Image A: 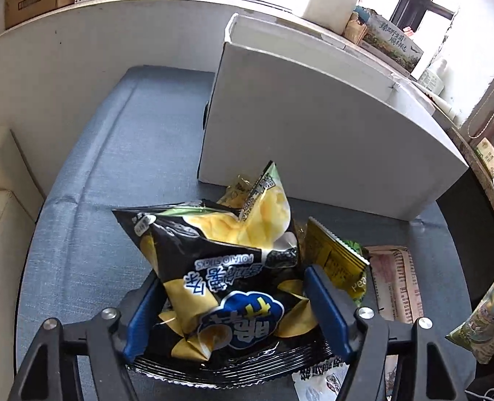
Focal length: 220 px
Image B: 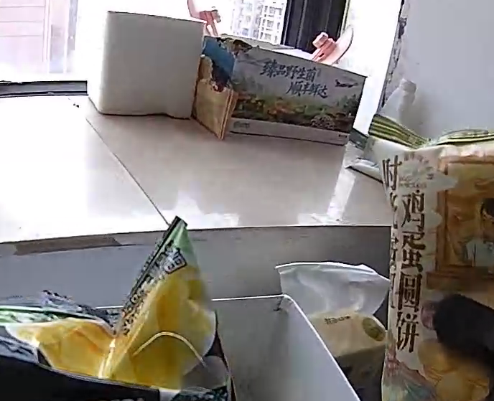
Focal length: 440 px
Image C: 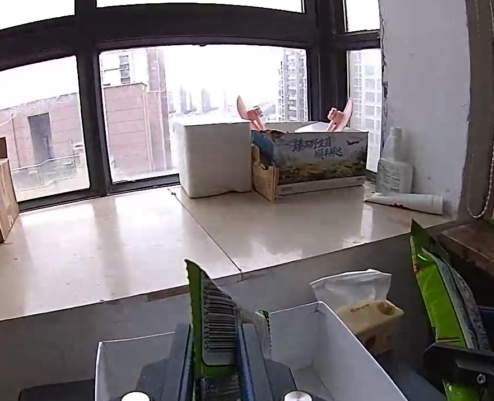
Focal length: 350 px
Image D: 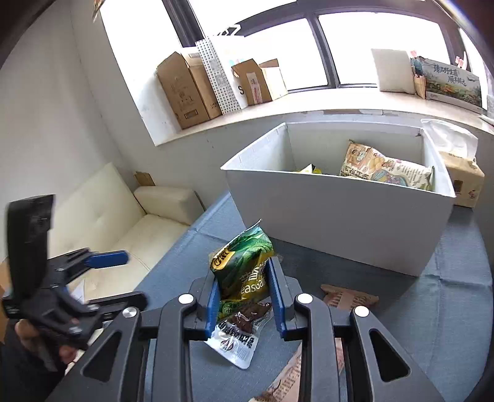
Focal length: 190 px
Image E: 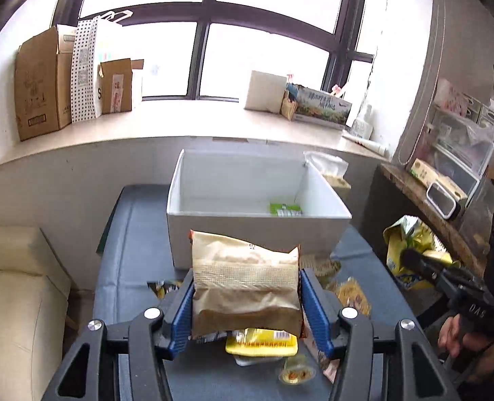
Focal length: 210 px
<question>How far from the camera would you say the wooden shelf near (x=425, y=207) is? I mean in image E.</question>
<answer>47.4 cm</answer>
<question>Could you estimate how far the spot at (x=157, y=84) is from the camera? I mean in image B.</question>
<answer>71.2 cm</answer>
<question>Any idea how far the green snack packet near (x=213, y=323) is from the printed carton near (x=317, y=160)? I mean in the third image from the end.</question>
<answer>78.6 cm</answer>
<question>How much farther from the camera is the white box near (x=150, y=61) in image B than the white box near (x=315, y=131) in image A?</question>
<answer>54.5 cm</answer>
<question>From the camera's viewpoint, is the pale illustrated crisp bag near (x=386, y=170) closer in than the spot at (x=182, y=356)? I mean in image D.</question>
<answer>no</answer>
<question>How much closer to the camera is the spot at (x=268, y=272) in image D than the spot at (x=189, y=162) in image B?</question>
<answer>47.0 cm</answer>
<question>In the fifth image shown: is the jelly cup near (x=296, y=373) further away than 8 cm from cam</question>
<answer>yes</answer>
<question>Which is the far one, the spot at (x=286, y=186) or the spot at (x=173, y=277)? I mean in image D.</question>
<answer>the spot at (x=173, y=277)</answer>
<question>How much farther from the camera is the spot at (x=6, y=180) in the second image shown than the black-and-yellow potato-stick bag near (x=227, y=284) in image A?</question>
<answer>33.7 cm</answer>
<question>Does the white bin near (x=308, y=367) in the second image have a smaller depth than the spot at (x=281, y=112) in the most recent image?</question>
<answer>yes</answer>
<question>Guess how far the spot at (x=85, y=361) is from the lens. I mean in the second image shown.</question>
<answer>8.6 cm</answer>
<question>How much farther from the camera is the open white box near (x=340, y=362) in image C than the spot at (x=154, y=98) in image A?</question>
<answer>13.1 cm</answer>
